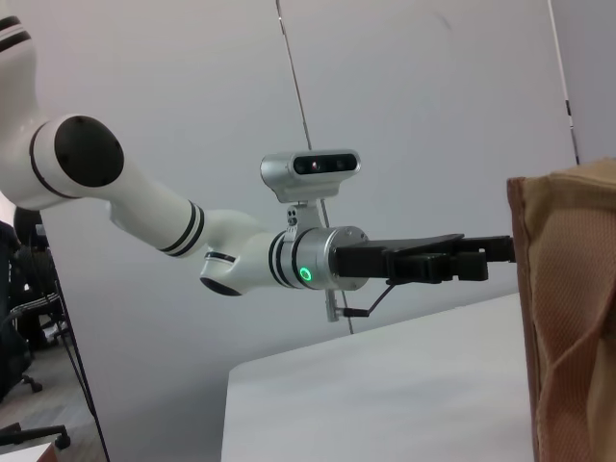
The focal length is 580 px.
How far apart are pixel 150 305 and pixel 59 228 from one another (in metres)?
0.167

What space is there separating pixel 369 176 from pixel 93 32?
0.442m

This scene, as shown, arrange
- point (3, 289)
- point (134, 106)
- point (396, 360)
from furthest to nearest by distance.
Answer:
point (3, 289)
point (134, 106)
point (396, 360)

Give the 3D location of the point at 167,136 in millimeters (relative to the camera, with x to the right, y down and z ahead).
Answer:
(-212, -139, 845)

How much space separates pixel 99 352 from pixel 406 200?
51.0cm

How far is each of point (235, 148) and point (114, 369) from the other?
367 mm

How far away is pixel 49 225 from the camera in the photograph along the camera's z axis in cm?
83.0

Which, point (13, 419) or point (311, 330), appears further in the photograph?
point (13, 419)

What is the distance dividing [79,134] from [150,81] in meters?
0.382

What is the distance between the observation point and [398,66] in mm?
887

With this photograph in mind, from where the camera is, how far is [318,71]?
34.25 inches

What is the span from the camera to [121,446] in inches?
34.08

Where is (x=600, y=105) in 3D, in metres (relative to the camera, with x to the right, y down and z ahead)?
(0.422, -0.188, 0.871)

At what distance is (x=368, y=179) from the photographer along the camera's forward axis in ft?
2.932

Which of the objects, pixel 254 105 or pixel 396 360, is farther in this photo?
pixel 254 105

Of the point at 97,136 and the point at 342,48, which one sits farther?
the point at 342,48

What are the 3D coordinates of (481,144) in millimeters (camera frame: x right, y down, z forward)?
(262, -137, 917)

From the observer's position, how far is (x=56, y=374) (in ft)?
12.326

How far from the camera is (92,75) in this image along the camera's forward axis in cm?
82.3

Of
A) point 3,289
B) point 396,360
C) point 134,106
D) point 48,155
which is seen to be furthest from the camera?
point 3,289

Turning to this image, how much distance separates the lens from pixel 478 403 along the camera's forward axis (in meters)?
0.569

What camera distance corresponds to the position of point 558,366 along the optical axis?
318 mm

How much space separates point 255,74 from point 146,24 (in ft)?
0.540
